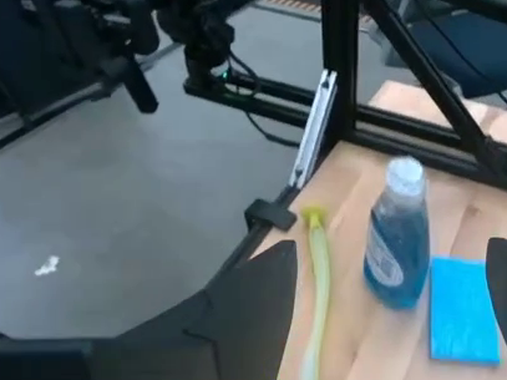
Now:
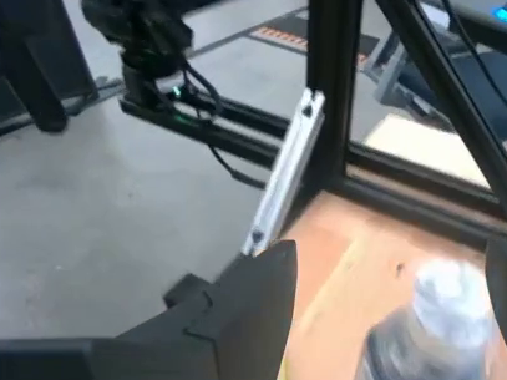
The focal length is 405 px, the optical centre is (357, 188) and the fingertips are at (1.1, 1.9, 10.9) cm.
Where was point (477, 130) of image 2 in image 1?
[440, 90]
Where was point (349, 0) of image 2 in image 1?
out of view
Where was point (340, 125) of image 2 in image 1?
[349, 93]
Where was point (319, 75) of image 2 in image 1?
[331, 57]
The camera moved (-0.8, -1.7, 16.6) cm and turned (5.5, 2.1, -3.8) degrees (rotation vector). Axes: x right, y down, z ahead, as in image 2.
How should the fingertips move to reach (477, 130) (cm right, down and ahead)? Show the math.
In image 1: (440, 90)
Lens distortion: small
Corrected for the turn = (440, 90) rotated by (-5.5, -2.1, 3.8) degrees = (428, 136)
Parallax in x = 428 - 477 = -49 px
Pixels from centre = 428 - 357 = 71 px
Depth = (focal length * move right - pixels from centre * move ahead) / parallax = (405 * (-0.8) - 71 * 16.6) / (-49) = (-324 - 1178.6) / (-49) = -1502.6 / (-49) = 30.7 cm
Right of the camera = (x - centre x) * depth / focal length = (477 - 357) * 30.7 / 405 = 9.1 cm
Down from the camera = (y - centre y) * depth / focal length = (130 - 188) * 30.7 / 405 = -4.4 cm
From the fingertips = (right, down, depth) - fingertips = (9.1, -4.4, 30.7) - (1.1, 1.9, 10.9) = (8.0, -6.3, 19.8) cm
Would closing now pinch that exact spot? no
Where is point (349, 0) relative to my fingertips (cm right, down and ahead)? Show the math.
In image 1: out of view, so can't triangulate
Depth by eye ~ 29.6 cm
Right of the camera = (x - centre x) * depth / focal length = (349 - 357) * 29.6 / 405 = -0.6 cm
Down from the camera = (y - centre y) * depth / focal length = (0 - 188) * 29.6 / 405 = -13.7 cm
From the fingertips = (right, down, depth) - fingertips = (-0.6, -13.7, 29.6) - (1.1, 1.9, 10.9) = (-1.7, -15.6, 18.7) cm
Would closing now pinch that exact spot? no
